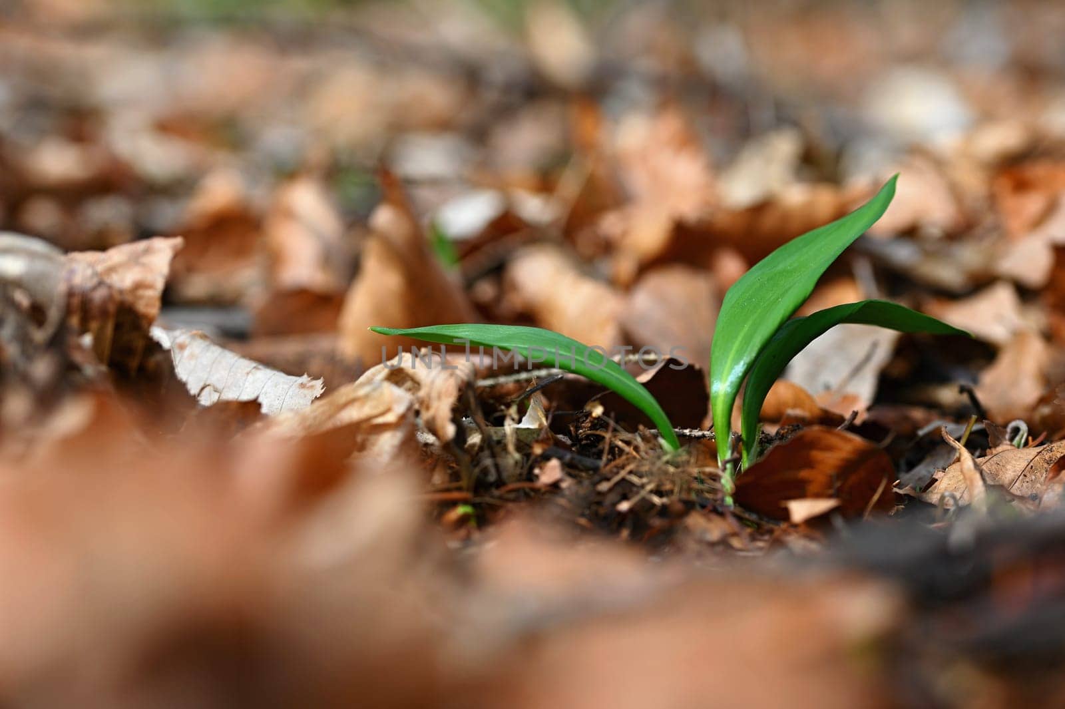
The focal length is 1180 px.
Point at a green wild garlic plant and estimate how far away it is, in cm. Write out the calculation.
Location: (733, 342)
Edge pixels: (371, 329), (967, 333)
Size in pixels = sqrt((967 - 371)**2 + (333 - 329)**2) = 596 px
Real size ~ 12.3 cm
Distance from the camera = focal length * real size / size in pixels = 1180 * 12.3 / 596 = 24.4 cm
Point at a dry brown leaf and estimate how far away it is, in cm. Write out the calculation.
Location: (397, 282)
Edge pixels: (381, 361), (395, 178)
Size in pixels = sqrt((395 - 381)**2 + (361 - 178)**2) = 184 px
Real size ~ 5.6 cm
Distance from the camera = focal length * real size / size in pixels = 1180 * 5.6 / 184 = 35.9 cm
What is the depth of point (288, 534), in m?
0.170
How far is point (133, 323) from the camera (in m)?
0.267
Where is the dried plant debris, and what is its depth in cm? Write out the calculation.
Location: (232, 374)
Edge pixels: (152, 335), (309, 403)
Size in pixels = sqrt((309 - 152)**2 + (403 - 335)**2) = 171 px
Real size ~ 3.8 cm
Distance from the camera = focal length * real size / size in pixels = 1180 * 3.8 / 171 = 26.2 cm
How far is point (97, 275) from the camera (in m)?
0.265
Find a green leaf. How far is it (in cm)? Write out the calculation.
Location: (551, 355)
Edge pixels: (370, 328), (672, 426)
Size in pixels = sqrt((672 - 370)**2 + (426 - 328)**2) = 318 px
Real size ~ 6.4 cm
Distance from the camera = focal length * real size / size in pixels = 1180 * 6.4 / 318 = 23.7 cm
